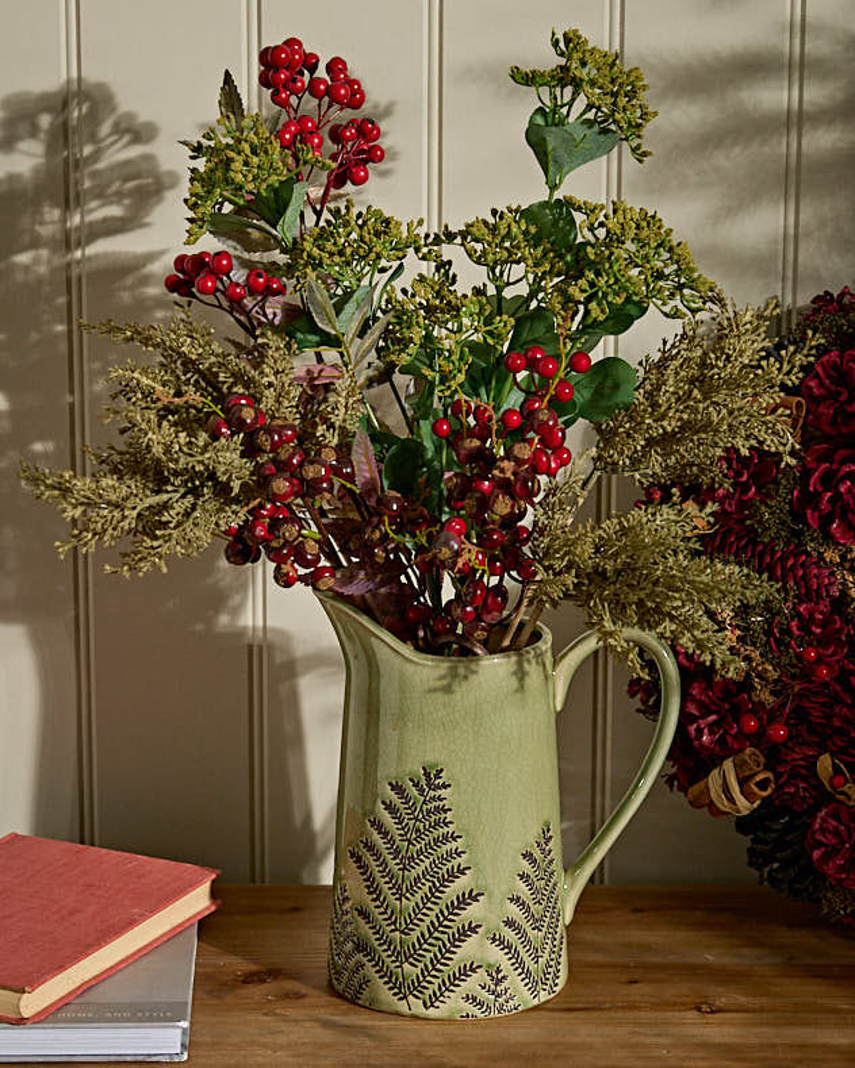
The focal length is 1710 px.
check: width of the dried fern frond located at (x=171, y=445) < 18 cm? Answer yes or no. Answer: yes
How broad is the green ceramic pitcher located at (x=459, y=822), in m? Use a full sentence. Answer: The green ceramic pitcher located at (x=459, y=822) has a width of 0.215 m.
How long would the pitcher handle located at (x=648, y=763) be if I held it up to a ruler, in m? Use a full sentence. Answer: From one end to the other, the pitcher handle located at (x=648, y=763) is roughly 0.190 m.
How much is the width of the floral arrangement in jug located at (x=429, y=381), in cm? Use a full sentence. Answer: The true width of the floral arrangement in jug located at (x=429, y=381) is 41.5 cm.
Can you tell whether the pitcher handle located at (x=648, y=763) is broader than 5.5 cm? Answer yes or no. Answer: yes
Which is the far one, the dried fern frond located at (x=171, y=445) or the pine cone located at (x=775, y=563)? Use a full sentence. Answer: Depth comparison of the dried fern frond located at (x=171, y=445) and the pine cone located at (x=775, y=563): the farther is the pine cone.
